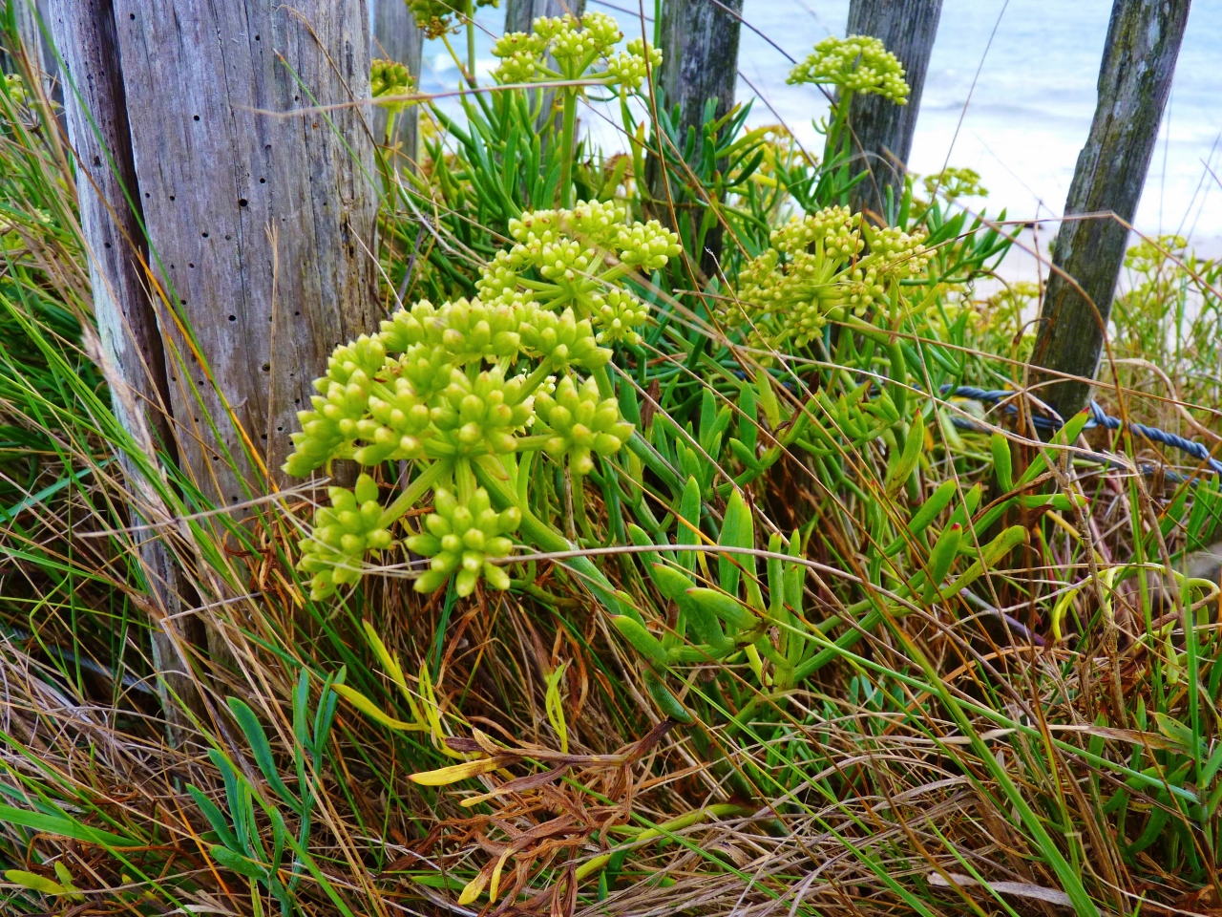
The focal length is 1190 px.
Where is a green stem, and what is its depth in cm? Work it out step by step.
Pixel: (663, 833)
Edge pixels: (577, 869), (753, 808)
Size in pixels = √((753 − 577)² + (869 − 808)²) = 186 px
True size ≈ 4.7 cm
Distance = focal length × true size ÷ size in pixels = 1190 × 4.7 ÷ 186 = 30.1 cm
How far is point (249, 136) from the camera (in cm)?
34.7
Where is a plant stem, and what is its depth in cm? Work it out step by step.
Pixel: (544, 533)
Edge pixels: (472, 462), (619, 607)
Size in pixels = √((619 − 472)² + (607 − 462)²) = 206 px
True size ≈ 4.6 cm
Distance = focal length × true size ÷ size in pixels = 1190 × 4.6 ÷ 206 = 26.6 cm
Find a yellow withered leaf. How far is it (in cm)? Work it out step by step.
Pixel: (456, 772)
Edge pixels: (412, 781), (504, 762)
Size in pixels = √((504 − 412)² + (781 − 762)²) = 94 px
True size ≈ 2.2 cm
Distance = focal length × true size ÷ size in pixels = 1190 × 2.2 ÷ 94 = 27.9 cm
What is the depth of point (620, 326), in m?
0.318
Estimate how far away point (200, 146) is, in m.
0.345
